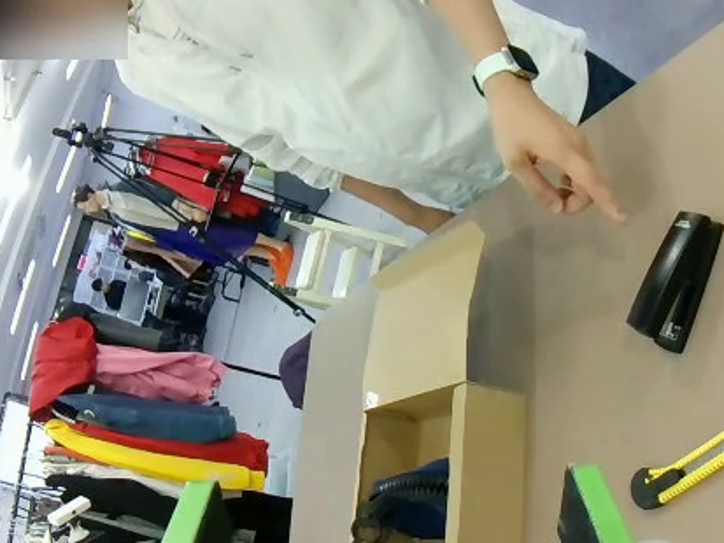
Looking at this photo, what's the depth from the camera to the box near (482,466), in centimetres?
61.6 centimetres
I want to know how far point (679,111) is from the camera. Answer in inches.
22.3 inches
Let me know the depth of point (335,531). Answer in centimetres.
100.4 centimetres
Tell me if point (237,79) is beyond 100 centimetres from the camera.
no
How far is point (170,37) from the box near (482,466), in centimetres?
61.4 centimetres
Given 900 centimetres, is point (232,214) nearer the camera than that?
yes
